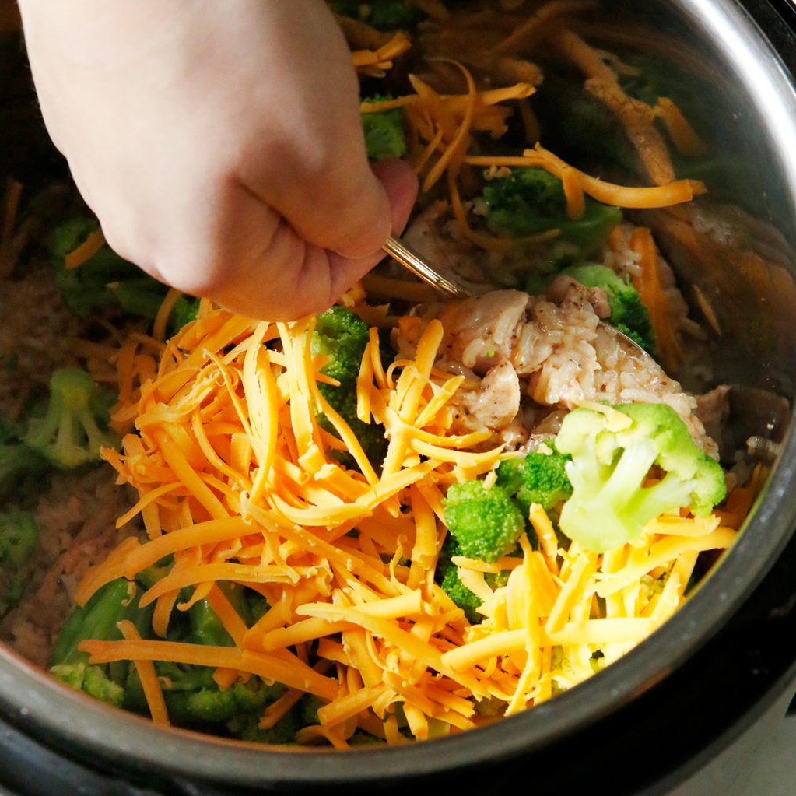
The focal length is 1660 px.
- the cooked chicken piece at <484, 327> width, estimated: 0.026 m.
